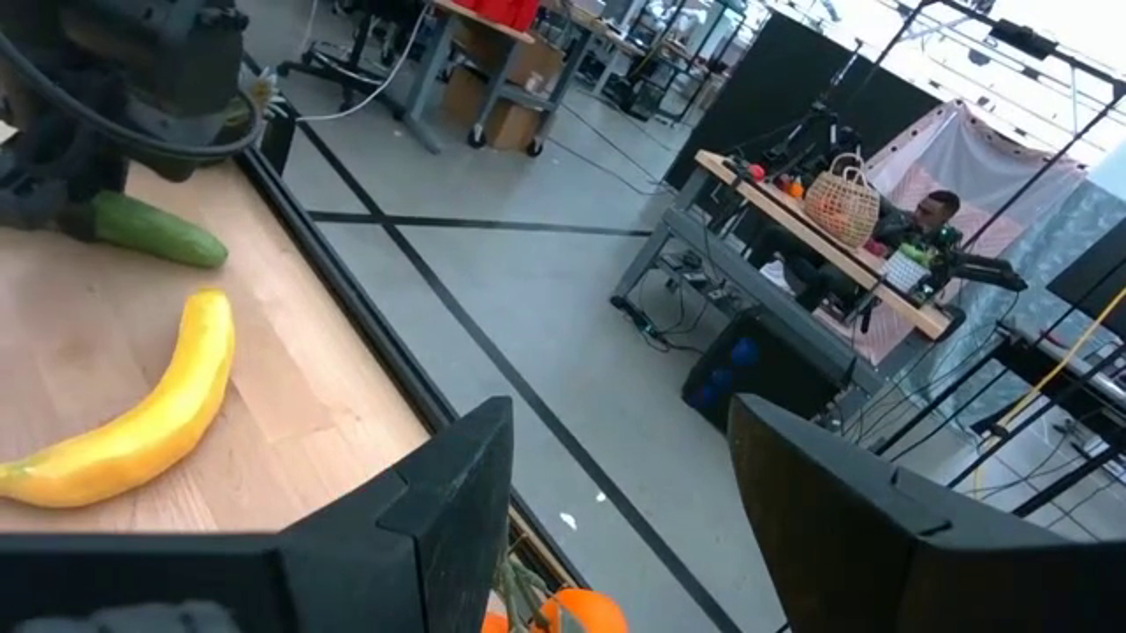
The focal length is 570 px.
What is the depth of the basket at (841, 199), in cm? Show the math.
Physical size ≈ 30.3 cm
Edges: (818, 176), (877, 220)
Apparent size = √((877 − 818)² + (220 − 176)²) = 74 px
Depth = focal length × physical size / apparent size = 570 × 30.3 / 74 = 233.4 cm
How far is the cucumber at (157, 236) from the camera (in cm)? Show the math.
Physical size ≈ 3.4 cm
Edges: (152, 254), (164, 212)
Apparent size = √((164 − 152)² + (254 − 212)²) = 44 px
Depth = focal length × physical size / apparent size = 570 × 3.4 / 44 = 44.0 cm
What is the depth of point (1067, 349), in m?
2.040
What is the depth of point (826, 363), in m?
2.154
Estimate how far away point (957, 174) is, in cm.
302.7
